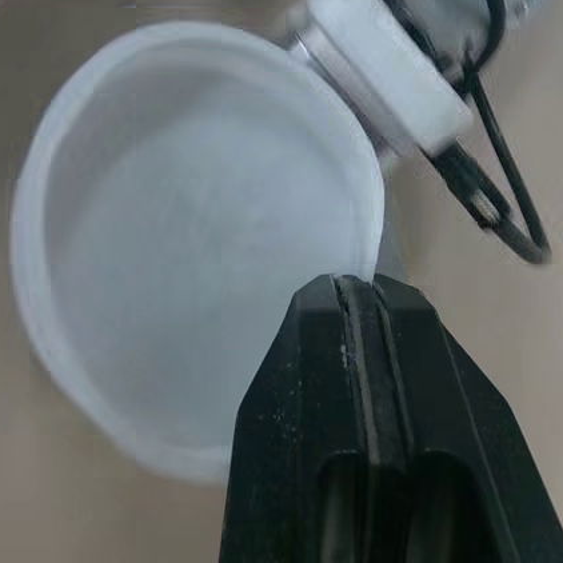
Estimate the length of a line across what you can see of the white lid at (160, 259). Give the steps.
Real size ≈ 7.5 cm
Opposite edges: (65, 393), (301, 64)
Size in pixels = √((301 - 65)² + (393 - 64)²) = 405 px
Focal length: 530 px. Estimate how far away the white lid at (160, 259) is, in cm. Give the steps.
Distance from the camera = focal length × real size / size in pixels = 530 × 7.5 / 405 = 9.8 cm
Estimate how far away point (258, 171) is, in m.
0.111
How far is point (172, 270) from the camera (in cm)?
10.1
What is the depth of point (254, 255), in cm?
10.7
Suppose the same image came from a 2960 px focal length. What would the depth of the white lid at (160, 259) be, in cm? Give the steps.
Distance from the camera = focal length × real size / size in pixels = 2960 × 7.5 / 405 = 54.8 cm
